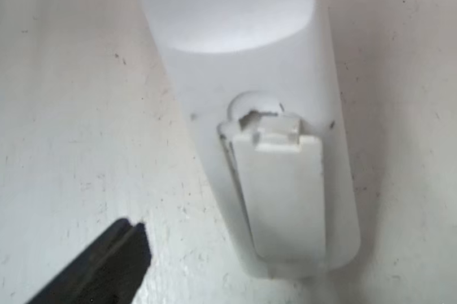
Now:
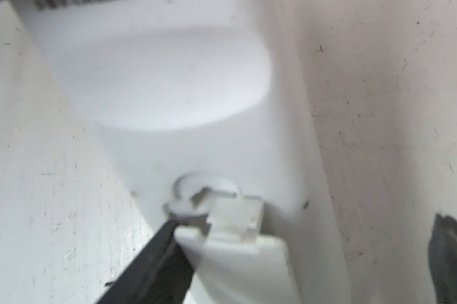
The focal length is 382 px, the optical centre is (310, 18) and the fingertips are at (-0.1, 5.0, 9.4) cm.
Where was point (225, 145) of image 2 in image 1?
[275, 65]
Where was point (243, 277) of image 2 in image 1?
[285, 180]
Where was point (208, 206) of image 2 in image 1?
[253, 126]
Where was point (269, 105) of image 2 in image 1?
[311, 30]
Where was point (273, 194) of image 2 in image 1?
[308, 112]
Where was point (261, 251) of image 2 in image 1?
[303, 148]
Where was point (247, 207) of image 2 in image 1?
[288, 121]
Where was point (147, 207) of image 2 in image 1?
[203, 129]
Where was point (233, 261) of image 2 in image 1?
[278, 163]
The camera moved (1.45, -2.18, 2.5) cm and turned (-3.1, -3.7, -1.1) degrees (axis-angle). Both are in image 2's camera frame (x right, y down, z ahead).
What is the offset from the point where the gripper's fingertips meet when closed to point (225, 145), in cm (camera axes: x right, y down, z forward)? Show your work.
Same point in image 1: (275, 65)
Lens distortion: small
Corrected for the turn = (275, 65) rotated by (3.1, 3.7, 1.1) degrees = (299, 44)
Disparity in y = 44 - 145 = -101 px
Pixels from centre = 44 - 18 = 26 px
Depth = (focal length · move down - pixels from centre · move ahead) / disparity = (382 · (-2.18) - 26 · 2.5) / (-101) = (-832.76 - 65) / (-101) = -897.76 / (-101) = 8.9 cm
Right of the camera ≈ -2.0 cm
Down from the camera ≈ 2.8 cm
Offset = (right, down, depth) - fingertips = (-2.0, 2.8, 8.9) - (-0.1, 5.0, 9.4) = (-1.9, -2.2, -0.5) cm
Would closing now pinch that exact spot? no
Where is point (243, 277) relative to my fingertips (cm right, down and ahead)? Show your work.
Same point in image 1: (285, 180)
Lens distortion: small
Corrected for the turn = (285, 180) rotated by (3.1, 3.7, 1.1) degrees = (307, 156)
Disparity in y = 156 - 277 = -121 px
Pixels from centre = 156 - 18 = 138 px
Depth = (focal length · move down - pixels from centre · move ahead) / disparity = (382 · (-2.18) - 138 · 2.5) / (-121) = (-832.76 - 345) / (-121) = -1177.76 / (-121) = 9.7 cm
Right of the camera ≈ -1.7 cm
Down from the camera ≈ 6.2 cm
Offset = (right, down, depth) - fingertips = (-1.7, 6.2, 9.7) - (-0.1, 5.0, 9.4) = (-1.6, 1.2, 0.3) cm
Would closing now pinch that exact spot? maybe
